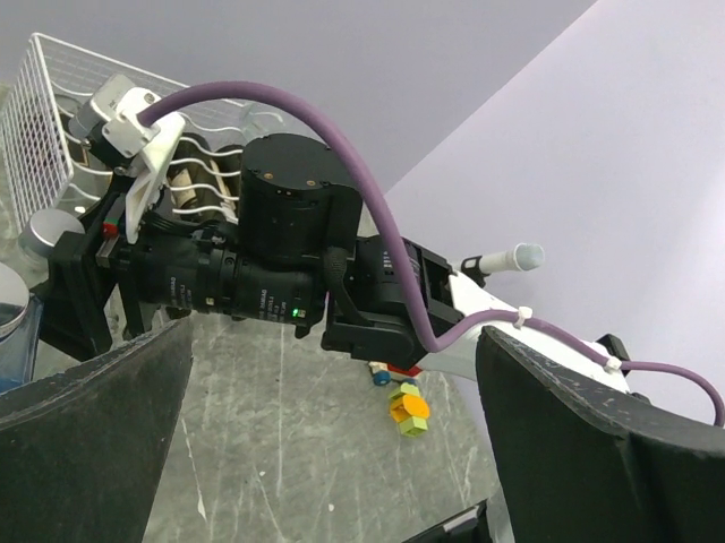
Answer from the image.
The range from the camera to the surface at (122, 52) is 674 mm.
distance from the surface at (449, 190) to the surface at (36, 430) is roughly 1073 mm
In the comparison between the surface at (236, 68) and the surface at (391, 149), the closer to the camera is the surface at (236, 68).
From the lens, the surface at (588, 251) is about 894 mm away.
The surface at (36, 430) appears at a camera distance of 74 mm.
